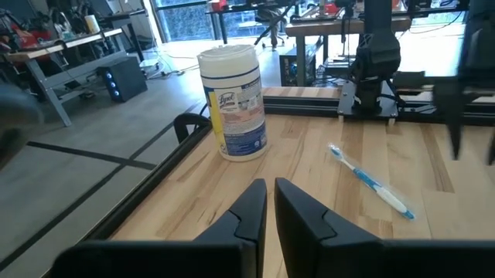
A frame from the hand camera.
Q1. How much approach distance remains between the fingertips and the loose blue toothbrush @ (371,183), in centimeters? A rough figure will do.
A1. 26

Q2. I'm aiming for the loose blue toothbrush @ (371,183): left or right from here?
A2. right

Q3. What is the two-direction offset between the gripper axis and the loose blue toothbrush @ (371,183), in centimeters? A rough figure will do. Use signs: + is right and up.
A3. (19, -15)

